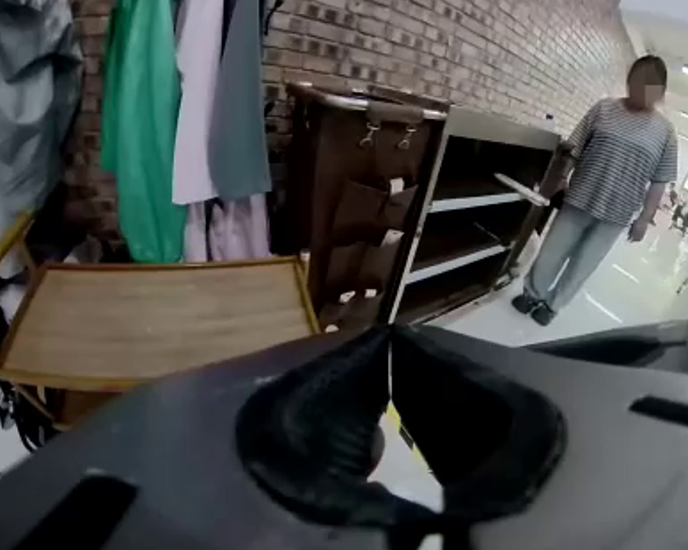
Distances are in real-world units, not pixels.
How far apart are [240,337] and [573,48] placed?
8.434ft

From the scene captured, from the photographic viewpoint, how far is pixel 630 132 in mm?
717

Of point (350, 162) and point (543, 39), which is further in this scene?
point (543, 39)

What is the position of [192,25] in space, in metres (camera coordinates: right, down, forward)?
(-0.288, -0.402, 0.312)

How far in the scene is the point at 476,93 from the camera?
106.7 centimetres

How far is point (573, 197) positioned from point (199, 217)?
5.540ft

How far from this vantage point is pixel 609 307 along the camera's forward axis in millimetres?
1644

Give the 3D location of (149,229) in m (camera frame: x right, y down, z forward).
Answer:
(-0.425, -0.076, 0.531)

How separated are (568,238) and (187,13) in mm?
1826

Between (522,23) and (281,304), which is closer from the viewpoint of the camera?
(281,304)

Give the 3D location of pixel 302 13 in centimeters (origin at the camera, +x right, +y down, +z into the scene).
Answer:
(-17.5, -82.7, 61.0)

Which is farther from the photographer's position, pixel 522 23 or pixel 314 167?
pixel 522 23

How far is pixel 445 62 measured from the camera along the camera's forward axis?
89.6cm

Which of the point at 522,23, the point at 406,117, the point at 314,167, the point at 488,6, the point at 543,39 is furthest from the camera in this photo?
the point at 543,39

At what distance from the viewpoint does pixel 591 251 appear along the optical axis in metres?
1.138

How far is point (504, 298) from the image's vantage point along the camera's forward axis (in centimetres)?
168.1

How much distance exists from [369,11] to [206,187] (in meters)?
0.853

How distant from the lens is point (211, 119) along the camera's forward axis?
16.85 inches

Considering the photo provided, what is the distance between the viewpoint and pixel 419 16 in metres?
0.712

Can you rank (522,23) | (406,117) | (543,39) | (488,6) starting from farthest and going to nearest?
(543,39), (522,23), (488,6), (406,117)

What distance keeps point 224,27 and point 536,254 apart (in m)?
2.017

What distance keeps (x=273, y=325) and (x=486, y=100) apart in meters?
1.505

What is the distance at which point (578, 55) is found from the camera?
3.629 feet
